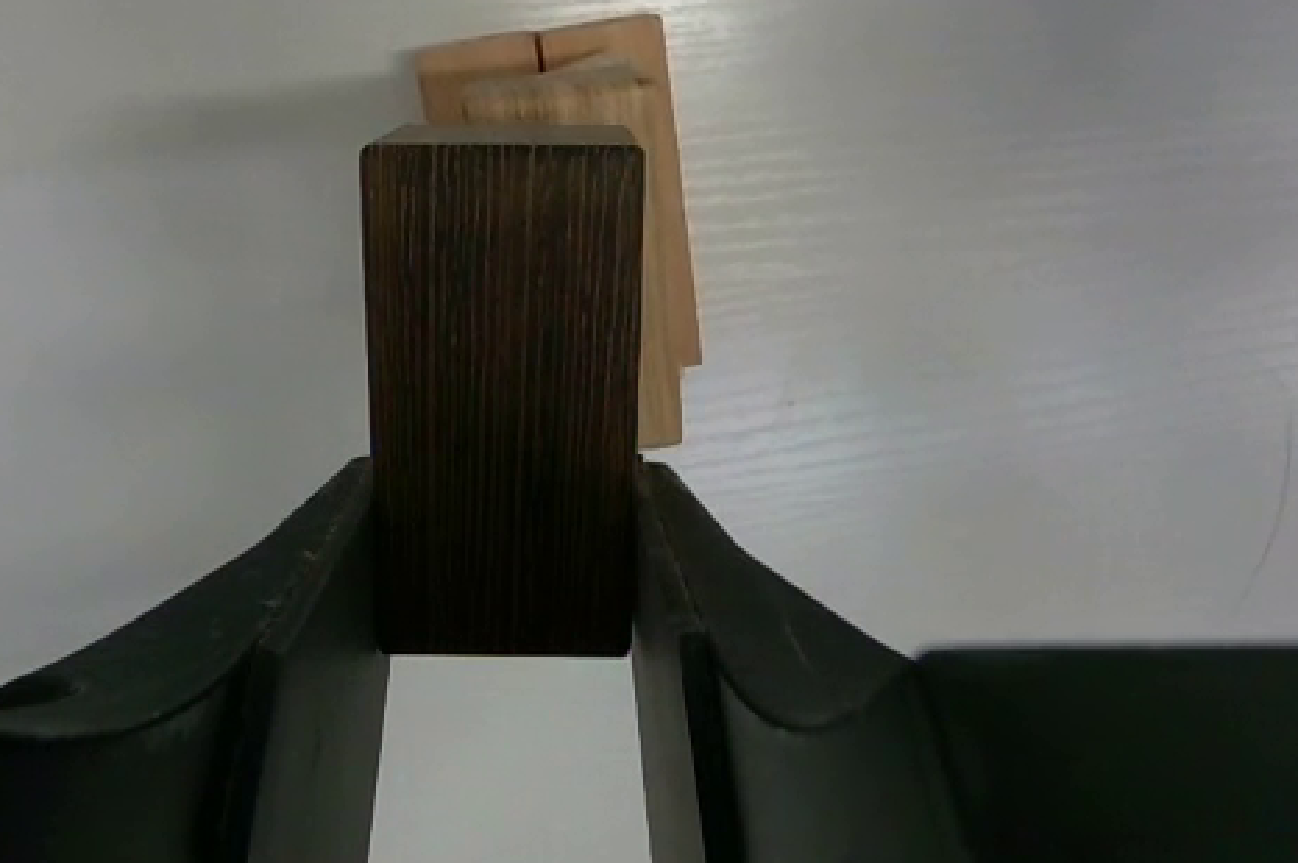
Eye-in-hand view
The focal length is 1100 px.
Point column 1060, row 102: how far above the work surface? 0.0 centimetres.
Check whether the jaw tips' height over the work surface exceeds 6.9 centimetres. Yes.
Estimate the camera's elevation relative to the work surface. 23.5 centimetres.
